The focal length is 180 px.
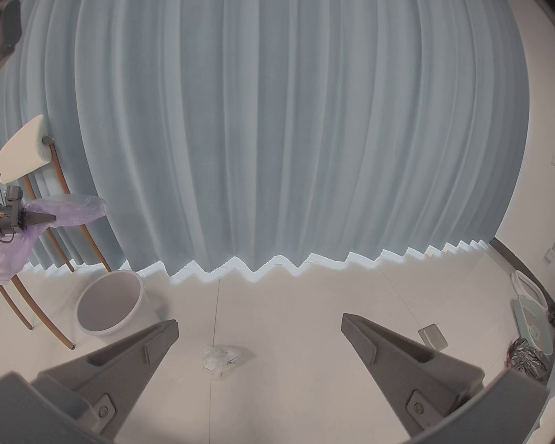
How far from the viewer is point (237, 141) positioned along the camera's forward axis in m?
0.523

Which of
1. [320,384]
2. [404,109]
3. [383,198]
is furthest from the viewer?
[383,198]

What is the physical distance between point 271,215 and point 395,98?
618 millimetres

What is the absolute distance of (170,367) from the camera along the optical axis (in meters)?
0.388

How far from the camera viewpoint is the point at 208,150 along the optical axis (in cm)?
52.1

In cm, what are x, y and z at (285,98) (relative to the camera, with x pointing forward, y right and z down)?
(48.4, 3.0, -37.2)

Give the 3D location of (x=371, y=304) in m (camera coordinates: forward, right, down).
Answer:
(0.637, 0.384, 0.326)

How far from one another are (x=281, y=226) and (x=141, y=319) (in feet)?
1.864

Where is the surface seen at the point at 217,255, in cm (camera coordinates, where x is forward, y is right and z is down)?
(71.6, -25.0, 14.1)

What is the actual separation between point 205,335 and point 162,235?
0.399 m

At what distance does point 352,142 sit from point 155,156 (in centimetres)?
66.8

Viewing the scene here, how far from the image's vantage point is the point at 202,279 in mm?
723

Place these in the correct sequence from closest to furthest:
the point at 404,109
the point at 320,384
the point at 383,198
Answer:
the point at 320,384, the point at 404,109, the point at 383,198

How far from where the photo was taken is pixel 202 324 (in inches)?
21.15

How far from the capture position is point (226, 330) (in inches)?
20.86

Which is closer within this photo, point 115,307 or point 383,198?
point 115,307

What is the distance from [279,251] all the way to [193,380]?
23.27 inches

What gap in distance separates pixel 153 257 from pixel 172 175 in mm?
426

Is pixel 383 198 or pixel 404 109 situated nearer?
pixel 404 109

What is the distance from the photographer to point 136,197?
591 mm

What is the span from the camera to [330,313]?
0.609 metres

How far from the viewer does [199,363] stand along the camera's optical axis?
1.373 feet

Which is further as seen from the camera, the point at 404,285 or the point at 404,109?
the point at 404,285
